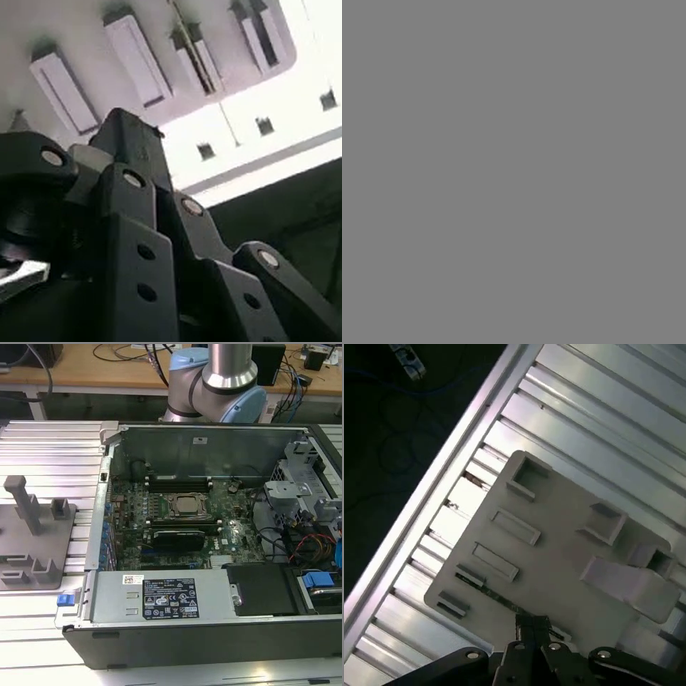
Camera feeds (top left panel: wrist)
**How far is the surface at 171,199 from where the picture was taken? Give it in cm.**
13.2 centimeters.

**What distance separates the surface at 123,209 from the camera? Give it in cm.**
10.9 centimeters.

**Which is at a greater distance from the camera, the surface at 164,244 or the surface at 117,337?**
The surface at 164,244.

**Tell me how far into the scene the surface at 8,255 sits, measured from the camera. Give it in cm.**
10.7 centimeters.

**what depth is the surface at 86,315 at
Give it in cm.**
8.3 centimeters.

**What is the depth value of the surface at 322,225? Give it in cm.**
144.8 centimeters.

**In the actual world, the surface at 164,244 is how far from the surface at 86,315? Give it in cm.**
2.4 centimeters.

